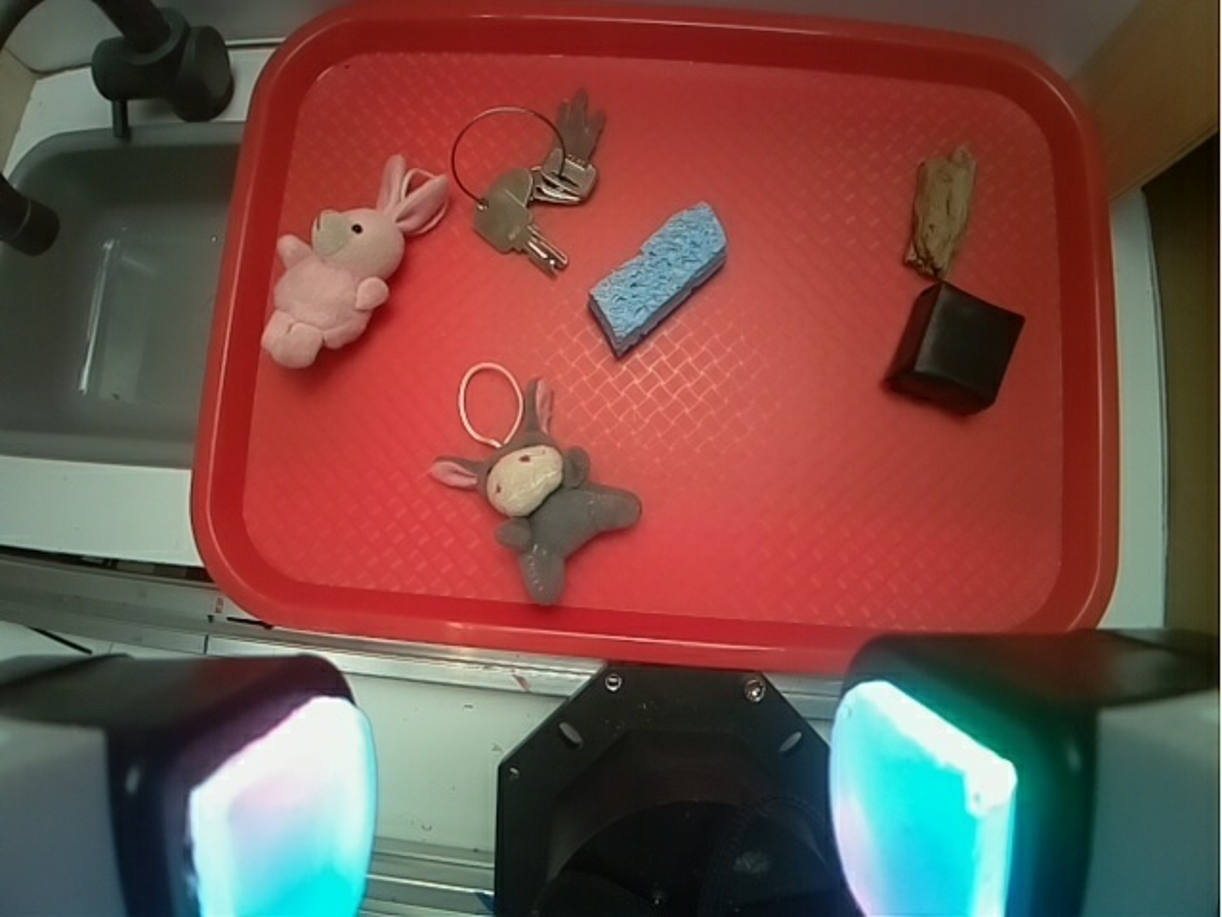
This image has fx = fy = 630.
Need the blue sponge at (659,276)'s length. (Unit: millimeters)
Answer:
Maybe 71 mm.
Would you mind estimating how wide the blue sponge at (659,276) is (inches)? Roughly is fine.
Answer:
About 1 in across.
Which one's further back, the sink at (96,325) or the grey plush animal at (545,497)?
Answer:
The sink is the farther one.
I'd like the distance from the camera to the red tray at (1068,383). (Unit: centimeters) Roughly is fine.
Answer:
That's 29 cm.
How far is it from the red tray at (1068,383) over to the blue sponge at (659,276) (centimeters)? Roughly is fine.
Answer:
Roughly 21 cm.
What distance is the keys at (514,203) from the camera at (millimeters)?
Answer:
Estimated at 298 mm.
